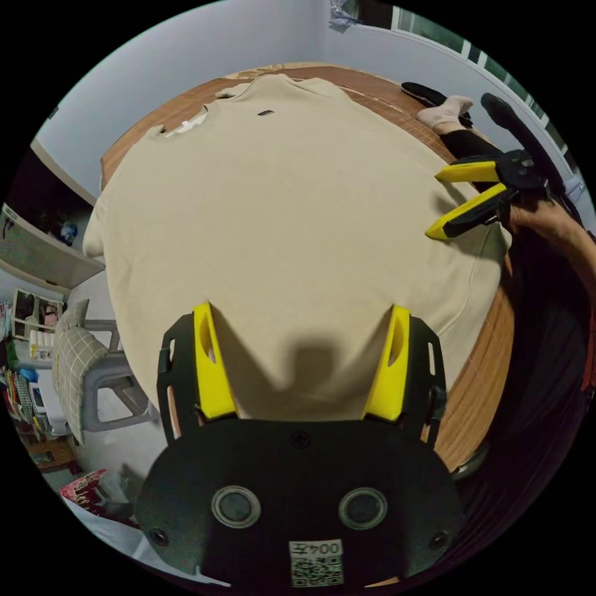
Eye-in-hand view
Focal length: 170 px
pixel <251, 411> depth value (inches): 5
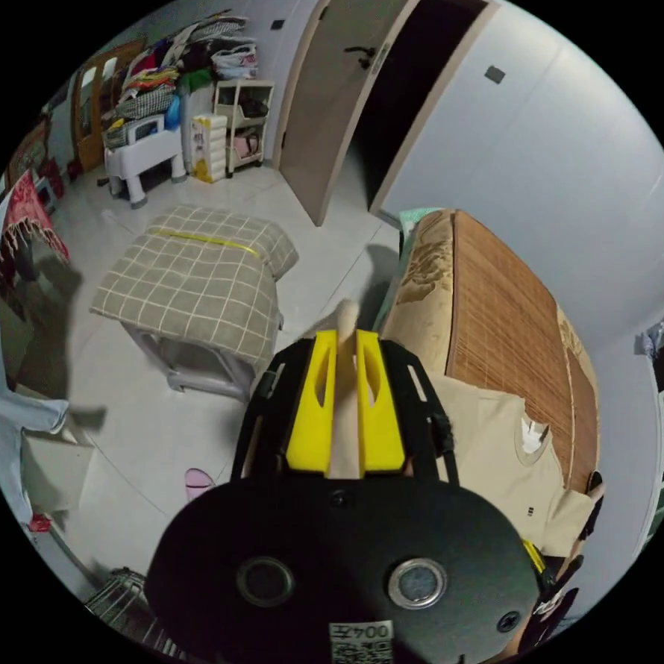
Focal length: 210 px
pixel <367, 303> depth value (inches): 49
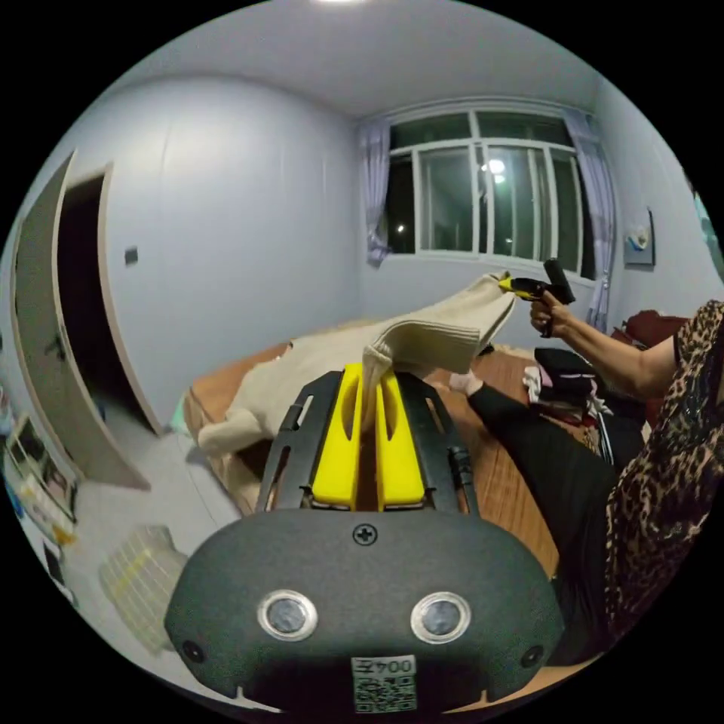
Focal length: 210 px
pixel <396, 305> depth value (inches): 110
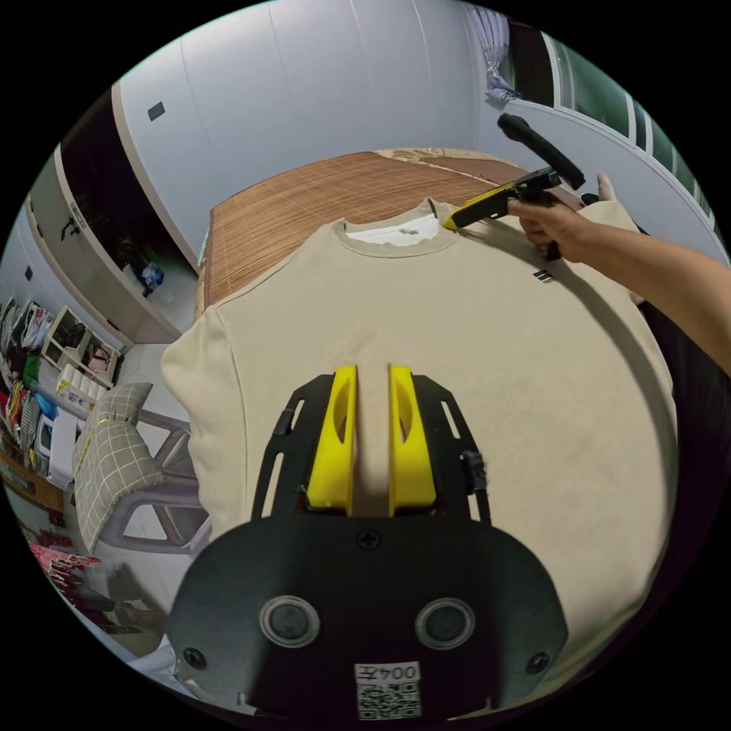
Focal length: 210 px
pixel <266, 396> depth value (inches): 7
